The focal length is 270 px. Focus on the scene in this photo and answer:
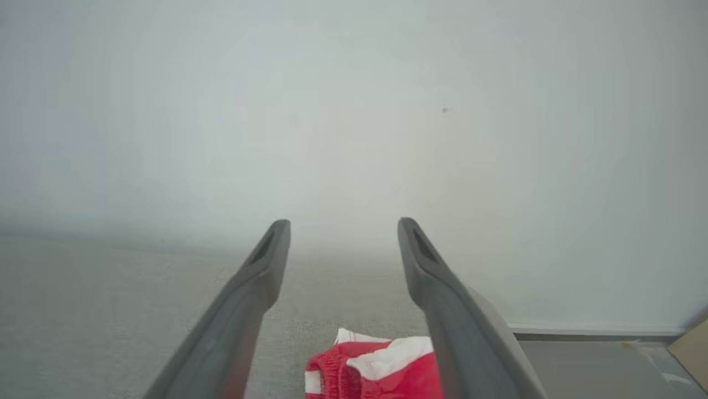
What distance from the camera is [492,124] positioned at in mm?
374

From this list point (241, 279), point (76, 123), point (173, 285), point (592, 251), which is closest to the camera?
point (241, 279)

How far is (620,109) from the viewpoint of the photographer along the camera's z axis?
360mm

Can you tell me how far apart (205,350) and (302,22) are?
1.208ft

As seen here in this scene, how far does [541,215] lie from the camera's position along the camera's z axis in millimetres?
451

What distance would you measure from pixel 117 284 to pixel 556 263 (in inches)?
27.55

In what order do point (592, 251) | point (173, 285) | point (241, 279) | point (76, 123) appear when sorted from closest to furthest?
point (241, 279) → point (173, 285) → point (76, 123) → point (592, 251)

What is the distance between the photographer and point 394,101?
36.0 cm

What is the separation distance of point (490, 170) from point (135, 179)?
553 mm

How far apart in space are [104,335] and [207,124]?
27.8 cm

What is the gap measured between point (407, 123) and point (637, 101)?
12.77 inches

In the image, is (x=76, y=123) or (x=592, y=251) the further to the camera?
(x=592, y=251)

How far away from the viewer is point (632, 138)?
14.96 inches

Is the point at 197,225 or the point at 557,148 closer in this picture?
the point at 557,148

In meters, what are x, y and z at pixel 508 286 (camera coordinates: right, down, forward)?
(0.313, 0.136, 0.541)

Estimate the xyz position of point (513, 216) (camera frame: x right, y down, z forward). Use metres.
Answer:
(0.269, -0.006, 0.453)

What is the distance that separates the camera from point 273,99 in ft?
1.174

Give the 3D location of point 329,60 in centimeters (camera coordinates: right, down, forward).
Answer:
(-3.2, -19.9, 33.6)

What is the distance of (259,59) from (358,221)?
0.269 m

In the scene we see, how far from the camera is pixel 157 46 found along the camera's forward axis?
12.76 inches

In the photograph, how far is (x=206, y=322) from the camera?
0.219ft

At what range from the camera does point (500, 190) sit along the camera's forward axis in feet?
1.402

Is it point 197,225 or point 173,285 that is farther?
point 197,225
